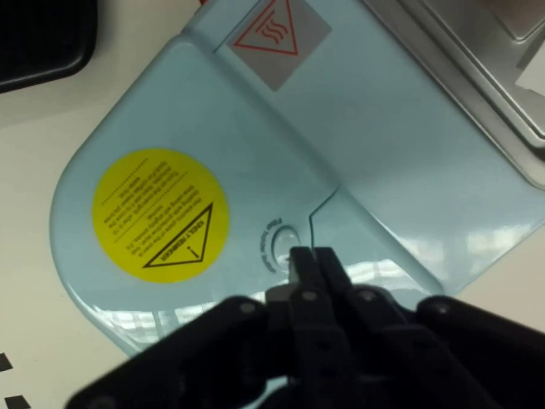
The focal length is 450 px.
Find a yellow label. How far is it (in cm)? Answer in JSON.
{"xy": [160, 210], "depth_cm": 21.2}
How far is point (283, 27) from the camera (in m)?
0.19
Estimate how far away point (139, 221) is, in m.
0.21
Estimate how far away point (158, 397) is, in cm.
9.0
